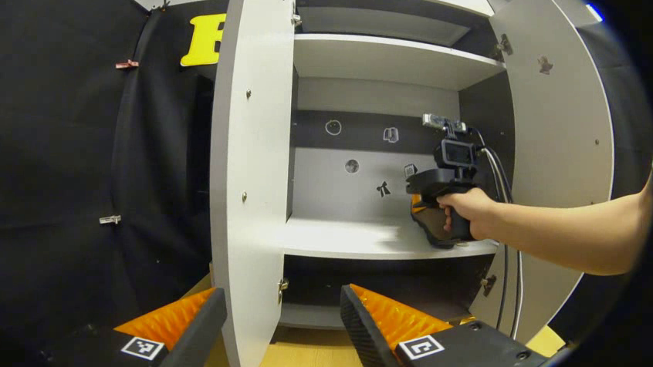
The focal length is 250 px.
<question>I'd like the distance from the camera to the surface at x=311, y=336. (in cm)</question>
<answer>53 centimetres or so.</answer>
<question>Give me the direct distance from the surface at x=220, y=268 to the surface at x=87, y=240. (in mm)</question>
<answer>I get 834 millimetres.</answer>
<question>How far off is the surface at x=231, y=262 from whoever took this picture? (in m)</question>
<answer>Around 0.18 metres.</answer>
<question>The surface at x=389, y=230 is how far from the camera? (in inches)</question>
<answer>23 inches.</answer>
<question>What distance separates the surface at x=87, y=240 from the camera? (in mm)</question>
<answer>Depth: 536 millimetres.</answer>
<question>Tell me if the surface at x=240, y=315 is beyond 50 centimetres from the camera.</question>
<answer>no</answer>
